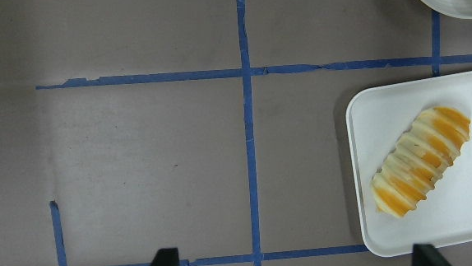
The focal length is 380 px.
Operator: With the gripper at the image centre, which of its sides is more likely to bump the bread at column 426, row 149, right or left?
Robot: Right
Operator: Is a leftward sweep from the image centre the one that risks meeting the bread at column 426, row 149?
Robot: No
